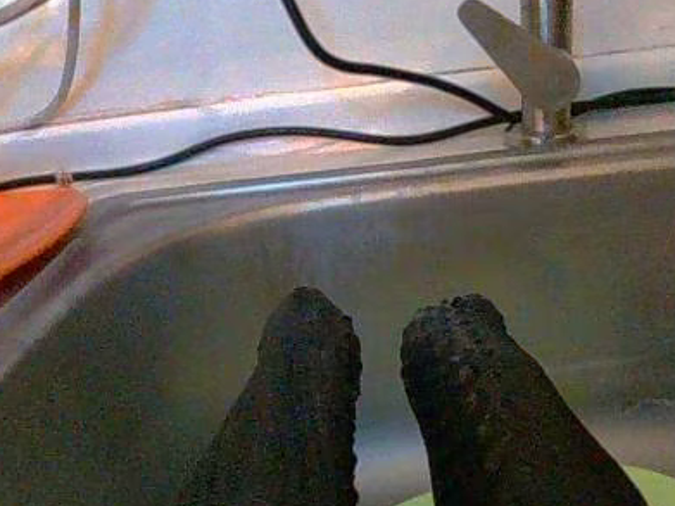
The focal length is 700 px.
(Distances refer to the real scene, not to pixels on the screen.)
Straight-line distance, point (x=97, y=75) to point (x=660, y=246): 0.350 metres.
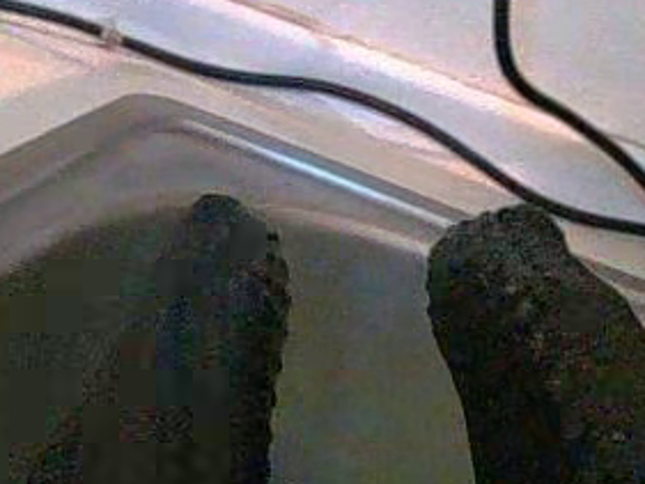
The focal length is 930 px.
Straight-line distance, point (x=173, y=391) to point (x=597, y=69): 0.382 metres.
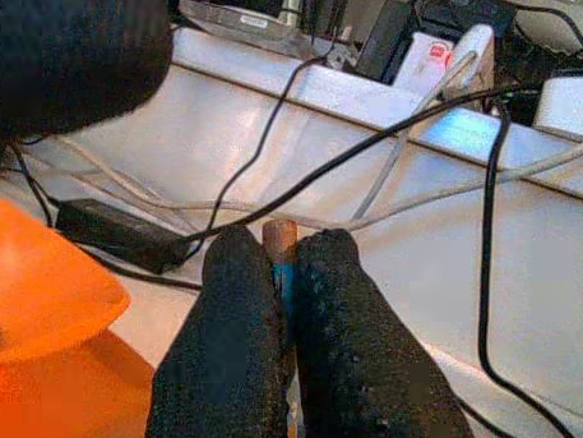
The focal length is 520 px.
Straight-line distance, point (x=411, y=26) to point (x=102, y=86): 0.495 metres.
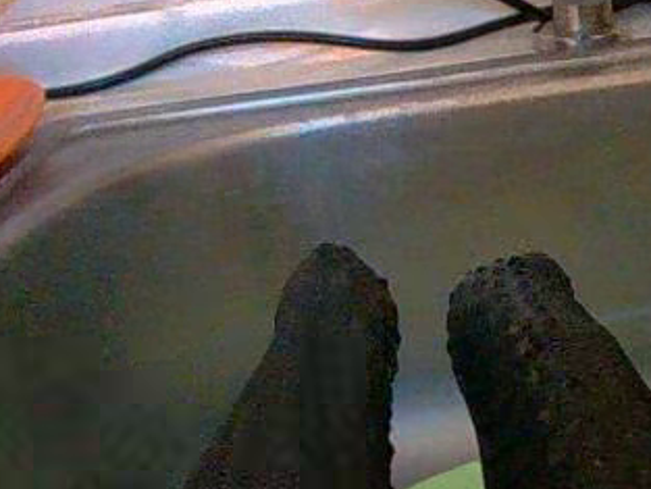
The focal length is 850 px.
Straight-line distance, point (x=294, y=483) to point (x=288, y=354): 0.019 metres.
